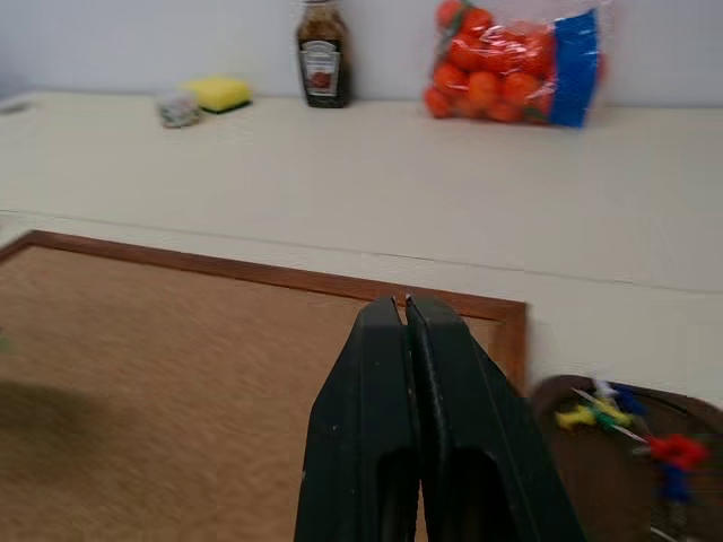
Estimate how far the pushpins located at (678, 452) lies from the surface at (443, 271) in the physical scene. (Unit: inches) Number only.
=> 6.5
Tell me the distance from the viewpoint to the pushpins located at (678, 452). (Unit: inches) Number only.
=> 7.1
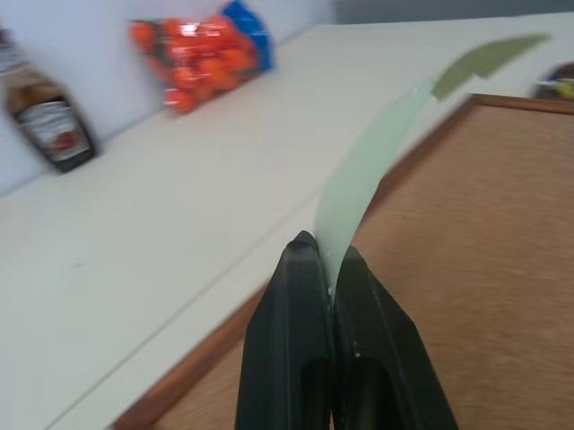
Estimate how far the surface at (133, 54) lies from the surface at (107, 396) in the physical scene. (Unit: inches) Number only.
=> 19.5
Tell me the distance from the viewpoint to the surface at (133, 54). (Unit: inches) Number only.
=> 20.9
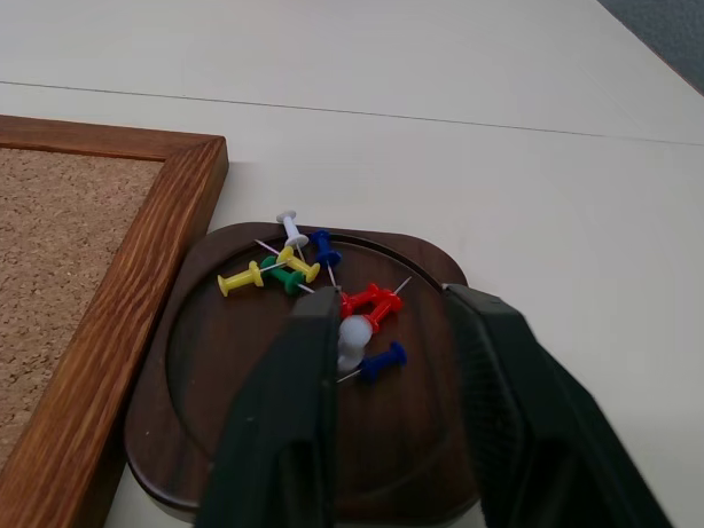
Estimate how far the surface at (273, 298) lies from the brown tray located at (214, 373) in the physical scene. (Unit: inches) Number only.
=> 1.2
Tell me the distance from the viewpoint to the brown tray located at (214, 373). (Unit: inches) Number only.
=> 4.9
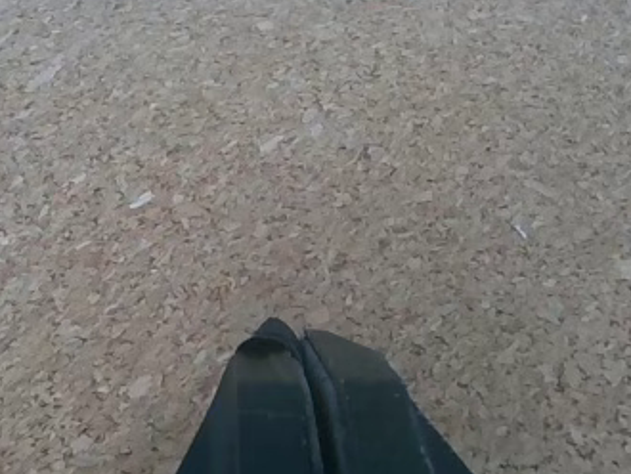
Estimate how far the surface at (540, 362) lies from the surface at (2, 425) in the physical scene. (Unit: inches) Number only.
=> 3.0
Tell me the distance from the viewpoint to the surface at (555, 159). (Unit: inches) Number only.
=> 5.3
